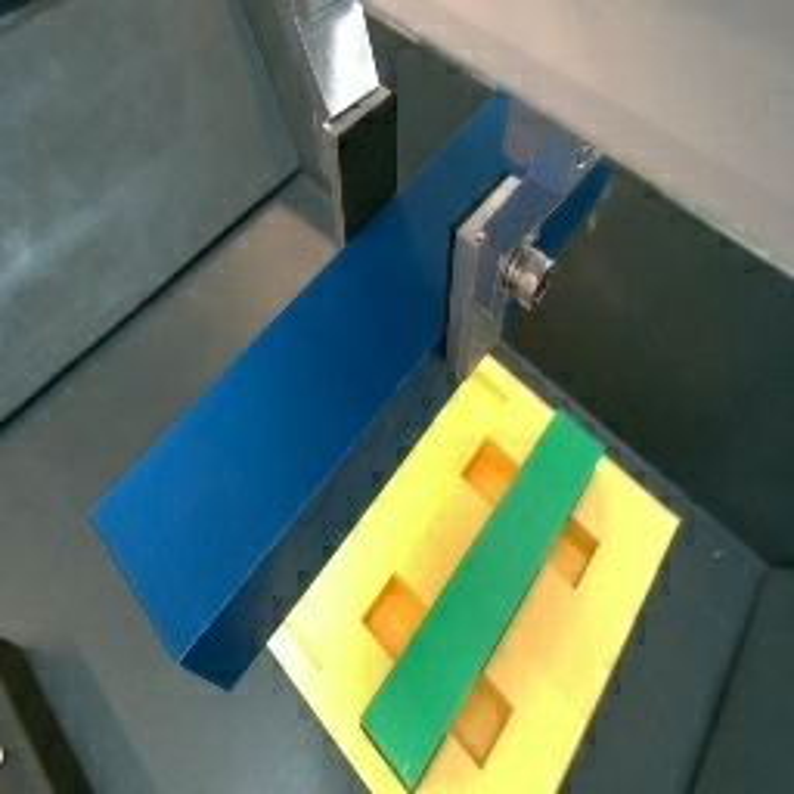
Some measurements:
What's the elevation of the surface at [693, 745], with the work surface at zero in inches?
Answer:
It's 0.0 inches up.
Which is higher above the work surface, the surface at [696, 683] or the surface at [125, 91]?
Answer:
It's the surface at [125, 91].
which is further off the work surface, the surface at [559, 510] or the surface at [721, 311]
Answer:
The surface at [721, 311] is higher.
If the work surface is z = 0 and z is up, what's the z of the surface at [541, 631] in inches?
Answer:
It's 2.1 inches up.
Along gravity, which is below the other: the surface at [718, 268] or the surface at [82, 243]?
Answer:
The surface at [82, 243] is lower.
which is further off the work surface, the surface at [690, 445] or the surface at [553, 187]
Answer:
The surface at [553, 187] is higher.
